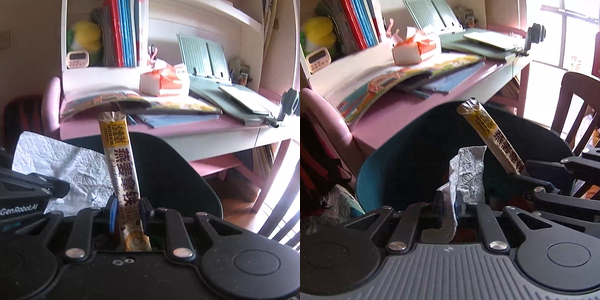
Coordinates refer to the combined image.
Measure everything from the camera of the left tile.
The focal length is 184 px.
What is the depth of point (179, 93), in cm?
48.9
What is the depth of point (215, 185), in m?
1.26
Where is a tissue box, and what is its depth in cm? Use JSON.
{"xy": [162, 81], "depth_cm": 44.4}
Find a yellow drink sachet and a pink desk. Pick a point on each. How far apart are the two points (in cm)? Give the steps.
Yellow drink sachet: at (119, 163), depth ~ 12.6 cm
Pink desk: at (182, 127), depth ~ 35.1 cm
Offset in the image plane ~ 12.7 cm
Depth offset = 35.1 - 12.6 = 22.5 cm
Straight-line distance = sqrt(offset in the image plane**2 + depth offset**2) = sqrt(12.7**2 + 22.5**2) = 25.8 cm
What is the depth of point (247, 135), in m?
0.45
